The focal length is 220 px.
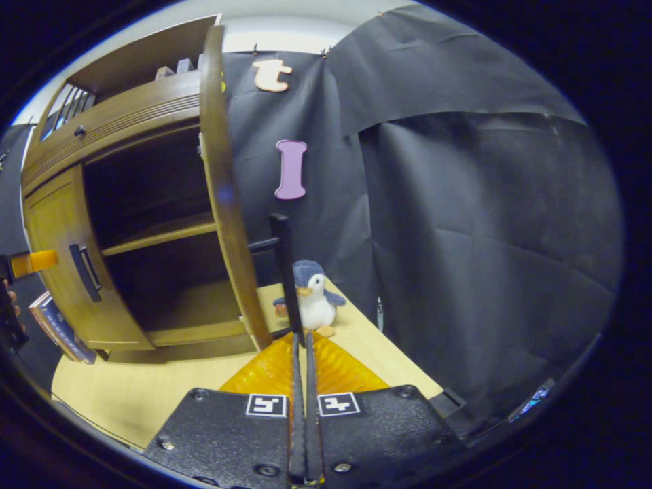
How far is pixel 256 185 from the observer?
2.985 ft

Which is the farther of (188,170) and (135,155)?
(188,170)

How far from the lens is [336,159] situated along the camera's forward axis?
0.964 metres

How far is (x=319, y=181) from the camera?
38.78 inches

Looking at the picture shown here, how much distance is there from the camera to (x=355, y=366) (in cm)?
9.1

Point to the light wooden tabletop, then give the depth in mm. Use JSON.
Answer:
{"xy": [148, 387], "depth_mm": 288}

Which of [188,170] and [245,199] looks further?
[245,199]

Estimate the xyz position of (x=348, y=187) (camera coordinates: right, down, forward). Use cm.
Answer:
(11.0, -30.9, 100.2)

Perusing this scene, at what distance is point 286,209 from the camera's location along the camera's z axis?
3.228ft

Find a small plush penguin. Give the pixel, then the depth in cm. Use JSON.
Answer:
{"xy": [312, 299], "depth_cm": 50.7}

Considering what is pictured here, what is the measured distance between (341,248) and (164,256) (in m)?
0.801

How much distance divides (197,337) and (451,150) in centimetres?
84.1

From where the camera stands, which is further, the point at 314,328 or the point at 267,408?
the point at 314,328

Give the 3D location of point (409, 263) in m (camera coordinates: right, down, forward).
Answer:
(0.308, 0.078, 0.756)

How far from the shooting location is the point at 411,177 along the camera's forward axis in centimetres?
60.3

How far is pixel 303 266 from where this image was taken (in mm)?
496

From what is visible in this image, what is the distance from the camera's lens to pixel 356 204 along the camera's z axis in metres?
1.023

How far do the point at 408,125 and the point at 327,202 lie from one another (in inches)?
22.53

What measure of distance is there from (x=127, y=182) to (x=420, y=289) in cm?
105.7
